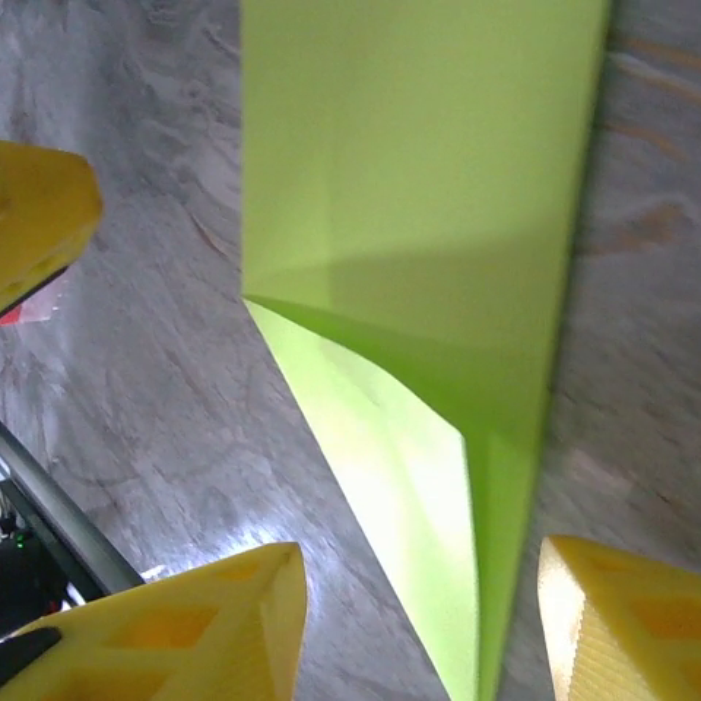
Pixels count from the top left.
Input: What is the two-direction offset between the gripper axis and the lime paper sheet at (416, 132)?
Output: 0.1 centimeters to the left, 6.2 centimeters up.
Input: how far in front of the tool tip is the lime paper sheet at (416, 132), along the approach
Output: 5.9 centimeters.
